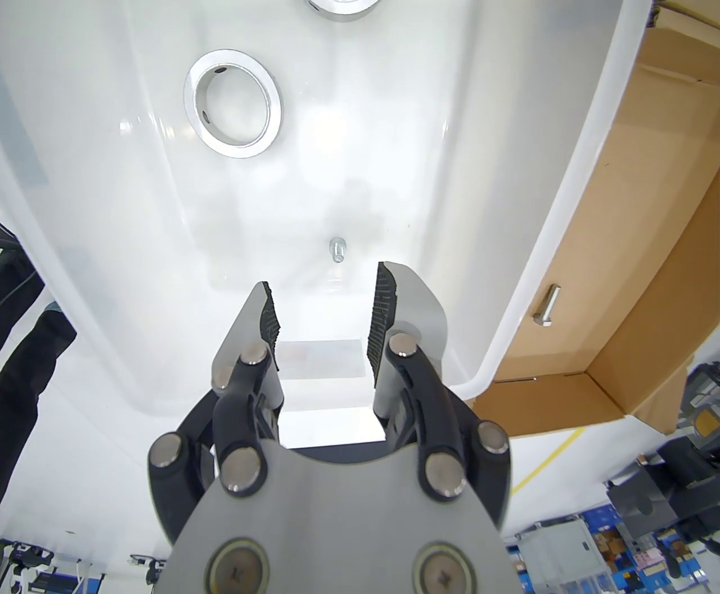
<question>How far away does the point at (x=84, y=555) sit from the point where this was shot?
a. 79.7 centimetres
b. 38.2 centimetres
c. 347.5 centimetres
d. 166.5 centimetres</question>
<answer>c. 347.5 centimetres</answer>
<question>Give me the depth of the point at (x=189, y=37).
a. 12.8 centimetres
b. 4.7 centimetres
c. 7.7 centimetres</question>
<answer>a. 12.8 centimetres</answer>
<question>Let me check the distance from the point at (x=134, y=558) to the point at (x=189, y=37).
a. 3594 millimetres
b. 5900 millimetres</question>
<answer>b. 5900 millimetres</answer>
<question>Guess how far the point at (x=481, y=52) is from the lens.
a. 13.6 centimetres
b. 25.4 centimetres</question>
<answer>a. 13.6 centimetres</answer>
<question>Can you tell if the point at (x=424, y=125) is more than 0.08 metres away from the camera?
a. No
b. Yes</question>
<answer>b. Yes</answer>
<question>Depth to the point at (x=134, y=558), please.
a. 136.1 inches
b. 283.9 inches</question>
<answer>a. 136.1 inches</answer>
